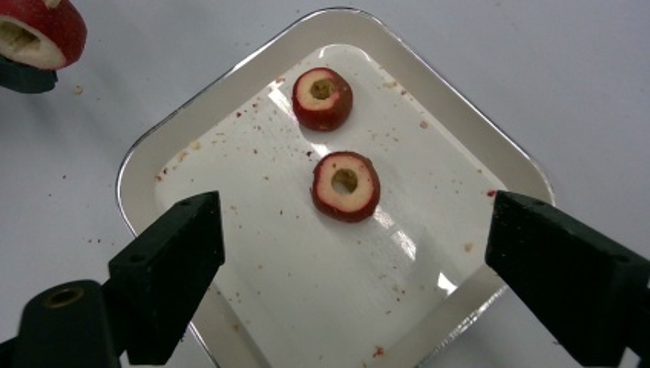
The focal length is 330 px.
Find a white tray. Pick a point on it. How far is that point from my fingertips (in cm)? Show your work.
Where the fingertips would meet: pixel (350, 203), depth ~ 11.2 cm
White tray: pixel (338, 295), depth ~ 14.5 cm
Ahead = object depth - fingertip depth = 14.5 - 11.2 = 3.3 cm
Right of the fingertips ~ -0.3 cm
Down from the fingertips ~ 4.2 cm
Straight-line distance = sqrt(ahead**2 + right**2 + down**2) = sqrt(3.3**2 + (-0.3)**2 + 4.2**2) = 5.3 cm
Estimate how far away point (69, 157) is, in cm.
17.8
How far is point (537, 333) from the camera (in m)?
0.137
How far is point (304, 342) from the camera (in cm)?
14.1
